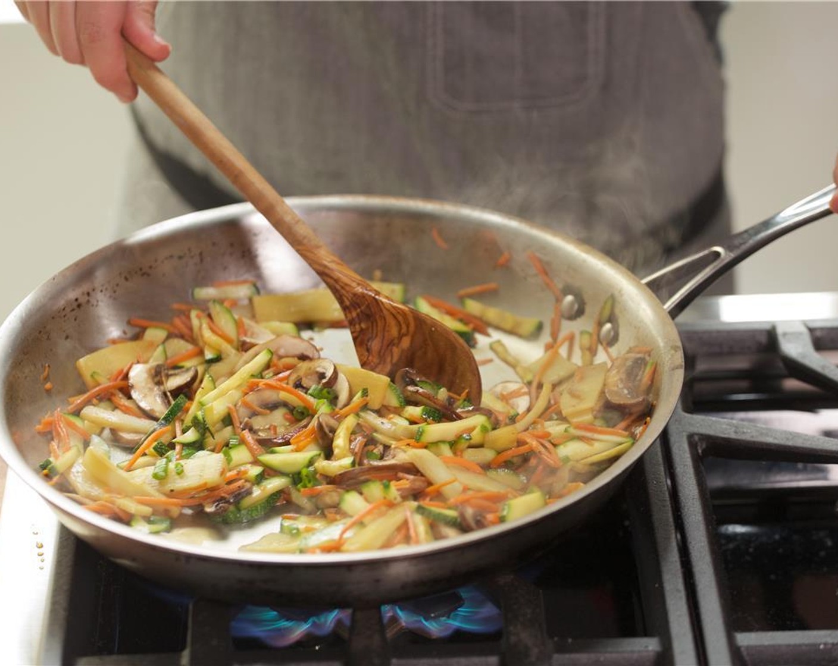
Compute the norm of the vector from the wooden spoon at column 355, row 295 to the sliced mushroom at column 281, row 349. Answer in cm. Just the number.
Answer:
4.2
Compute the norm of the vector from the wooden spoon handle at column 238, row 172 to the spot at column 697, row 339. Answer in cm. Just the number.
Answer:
21.4
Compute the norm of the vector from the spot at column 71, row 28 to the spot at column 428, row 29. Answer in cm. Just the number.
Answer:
19.7
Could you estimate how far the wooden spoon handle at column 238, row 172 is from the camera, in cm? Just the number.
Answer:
65.3
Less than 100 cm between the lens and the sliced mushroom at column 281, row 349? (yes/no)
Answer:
Yes
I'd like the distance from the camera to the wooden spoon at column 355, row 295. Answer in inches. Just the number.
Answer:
25.6
